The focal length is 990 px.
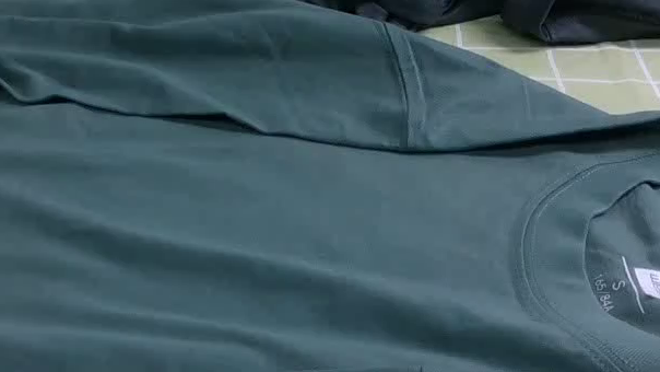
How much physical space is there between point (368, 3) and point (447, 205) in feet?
0.604

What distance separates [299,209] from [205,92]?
0.331ft

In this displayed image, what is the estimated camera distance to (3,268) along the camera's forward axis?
1.278 feet

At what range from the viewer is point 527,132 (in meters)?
0.453

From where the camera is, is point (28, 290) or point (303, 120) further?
point (303, 120)

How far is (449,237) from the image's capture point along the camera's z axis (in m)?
0.399

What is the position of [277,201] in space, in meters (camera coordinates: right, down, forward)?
(-0.022, 0.007, 0.424)

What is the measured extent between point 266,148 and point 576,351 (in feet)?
0.614

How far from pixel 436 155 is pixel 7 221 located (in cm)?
18.6

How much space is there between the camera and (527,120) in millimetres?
460

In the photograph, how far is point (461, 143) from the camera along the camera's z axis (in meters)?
0.451

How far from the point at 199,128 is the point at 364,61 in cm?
8.7

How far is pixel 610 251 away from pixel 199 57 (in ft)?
0.748

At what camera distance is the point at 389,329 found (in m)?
0.352

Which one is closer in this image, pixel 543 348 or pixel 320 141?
pixel 543 348

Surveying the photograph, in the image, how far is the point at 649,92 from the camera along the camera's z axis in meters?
0.501

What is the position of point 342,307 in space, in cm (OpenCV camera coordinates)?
(0.5, 4.5, 36.2)

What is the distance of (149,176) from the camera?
0.437 metres

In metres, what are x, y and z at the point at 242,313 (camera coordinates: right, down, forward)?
(-0.032, 0.046, 0.363)

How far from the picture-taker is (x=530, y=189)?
0.425 metres

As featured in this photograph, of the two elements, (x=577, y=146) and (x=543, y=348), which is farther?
(x=577, y=146)
